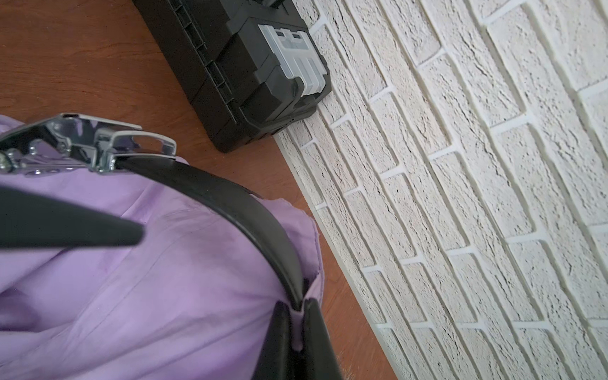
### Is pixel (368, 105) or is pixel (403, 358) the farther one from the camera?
pixel (403, 358)

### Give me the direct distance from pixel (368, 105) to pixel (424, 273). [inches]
13.2 in

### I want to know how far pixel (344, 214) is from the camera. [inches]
21.6 in

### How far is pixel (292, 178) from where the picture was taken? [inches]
21.0 in

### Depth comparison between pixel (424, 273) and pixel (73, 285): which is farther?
pixel (424, 273)

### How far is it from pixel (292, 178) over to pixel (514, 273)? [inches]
16.6 in

